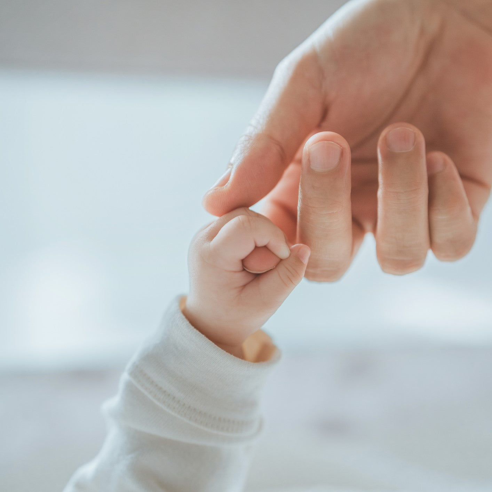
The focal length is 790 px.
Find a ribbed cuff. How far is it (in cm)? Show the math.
Location: (199, 377)
Opposite edges: (144, 344), (258, 413)
Apparent size = √((258 - 144)² + (413 - 344)²) = 133 px
True size ≈ 4.8 cm
Depth = focal length · true size / apparent size = 790 · 4.8 / 133 = 28.5 cm
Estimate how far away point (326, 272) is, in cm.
30.8
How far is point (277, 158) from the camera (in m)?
0.29
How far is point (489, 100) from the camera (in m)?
0.33
